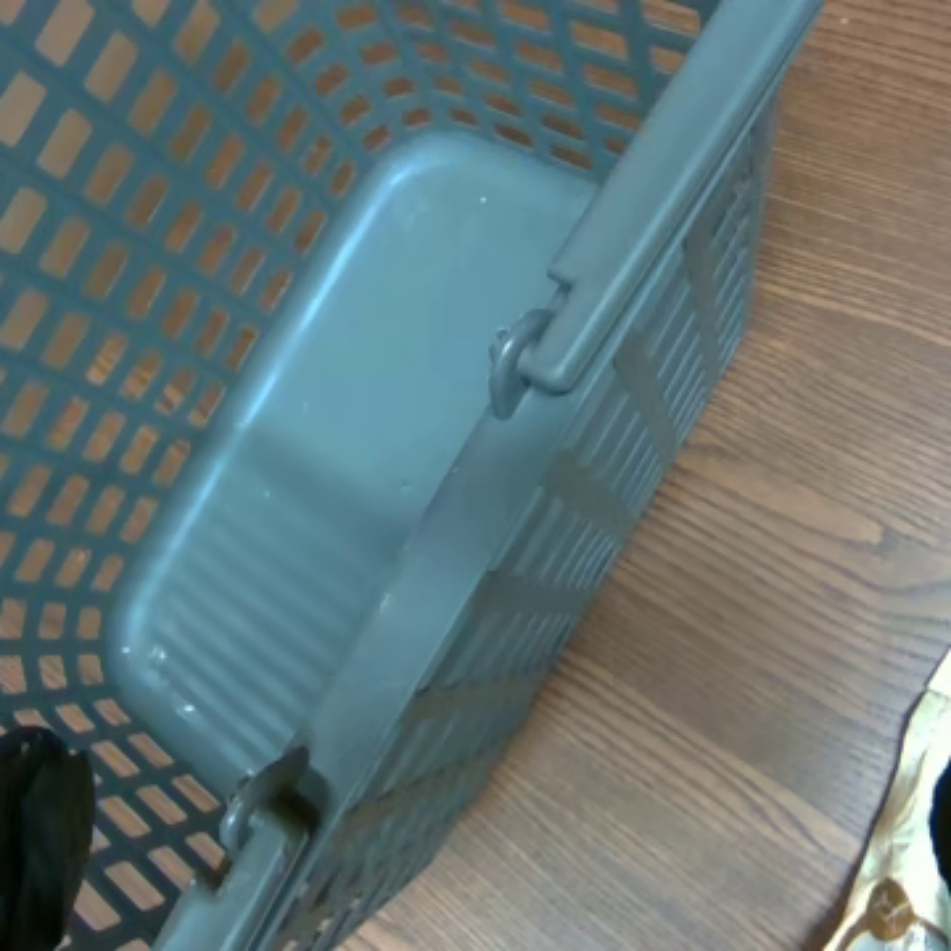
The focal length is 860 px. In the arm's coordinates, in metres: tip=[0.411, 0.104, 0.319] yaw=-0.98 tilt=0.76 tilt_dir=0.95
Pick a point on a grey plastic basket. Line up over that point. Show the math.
Grey plastic basket: at (188, 334)
Spot straight below the gripper: (706, 711)
Error right in the picture ≈ -0.240 m
Error up in the picture ≈ 0.184 m
Picture right, in the arm's axes = (cos(yaw), sin(yaw)) = (cos(-0.98), sin(-0.98)) = (0.557, -0.830)
Picture up, in the arm's axes = (-sin(yaw), cos(yaw)) = (0.830, 0.557)
Move = error right × picture right + error up × picture up = -0.240 × (0.557, -0.830) + 0.184 × (0.830, 0.557) = (0.019, 0.302) m
Goal = tip + move = (0.411, 0.104) + (0.019, 0.302) = (0.430, 0.406) m
Length of the move = √(0.019² + 0.302²) = 0.303 m
Lined up before the move (within 0.02 m)? 0.303 ≥ 0.02, so no
